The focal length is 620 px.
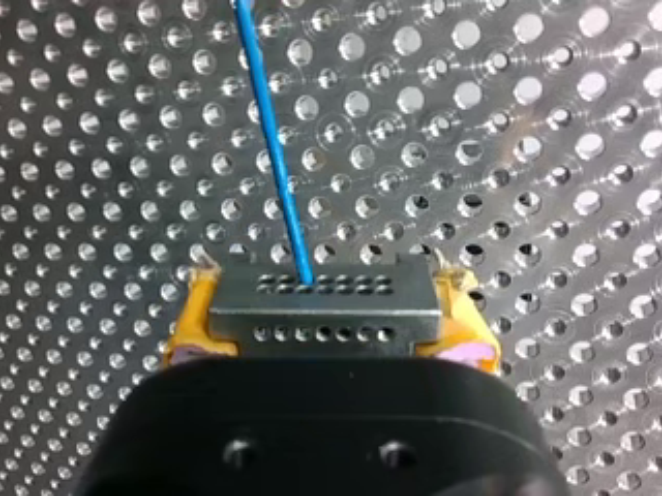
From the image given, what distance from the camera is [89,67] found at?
0.850 ft

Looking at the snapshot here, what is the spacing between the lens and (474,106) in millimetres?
221

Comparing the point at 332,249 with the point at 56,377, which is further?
the point at 56,377

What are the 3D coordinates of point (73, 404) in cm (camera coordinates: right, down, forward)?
(-14.2, 8.6, 34.0)

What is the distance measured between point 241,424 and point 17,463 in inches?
14.44

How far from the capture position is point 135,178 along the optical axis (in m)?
0.273

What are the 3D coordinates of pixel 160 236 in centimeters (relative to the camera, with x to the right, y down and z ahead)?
(-7.8, -0.5, 28.1)

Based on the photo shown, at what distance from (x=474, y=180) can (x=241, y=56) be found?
100 millimetres

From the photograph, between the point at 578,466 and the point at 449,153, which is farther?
the point at 578,466

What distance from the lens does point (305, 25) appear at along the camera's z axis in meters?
0.227

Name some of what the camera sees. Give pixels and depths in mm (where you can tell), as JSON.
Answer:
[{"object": "grey connector", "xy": [321, 311], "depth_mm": 116}, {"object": "blue cable", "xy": [269, 133]}]

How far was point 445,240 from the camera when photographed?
0.794 ft

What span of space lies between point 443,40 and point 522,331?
0.115 metres

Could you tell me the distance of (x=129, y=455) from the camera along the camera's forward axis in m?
0.073

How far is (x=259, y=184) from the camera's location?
257mm

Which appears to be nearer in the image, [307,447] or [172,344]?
[307,447]

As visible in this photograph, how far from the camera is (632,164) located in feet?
0.698

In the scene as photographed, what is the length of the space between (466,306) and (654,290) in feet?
0.433
